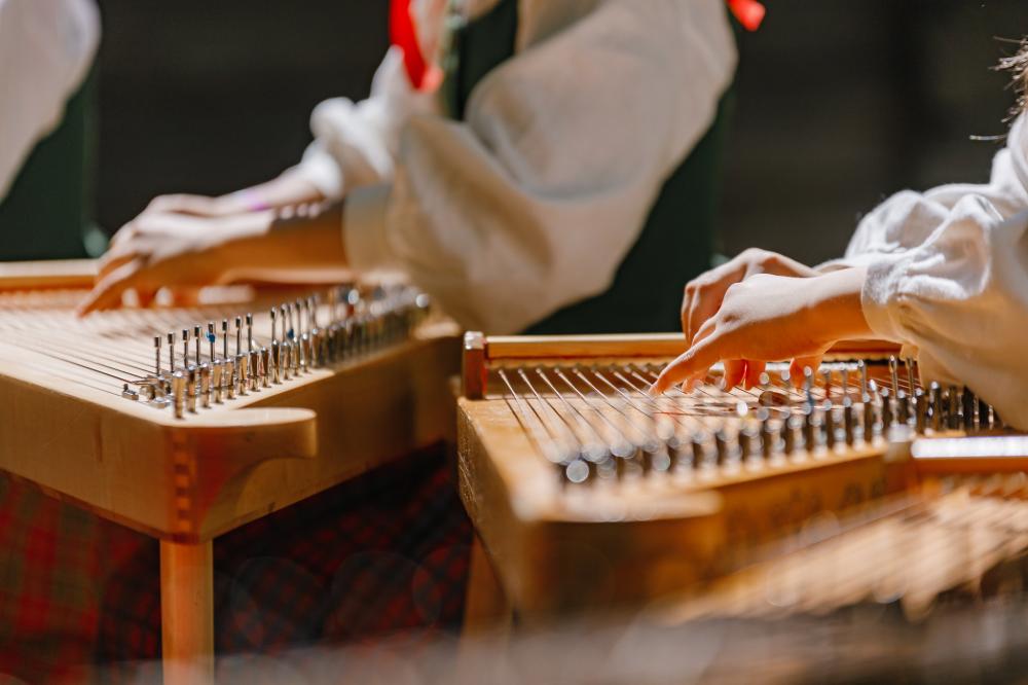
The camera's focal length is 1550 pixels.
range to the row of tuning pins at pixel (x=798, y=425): 114 cm
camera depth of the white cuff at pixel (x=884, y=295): 125 cm
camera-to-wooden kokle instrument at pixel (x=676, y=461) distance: 106 cm
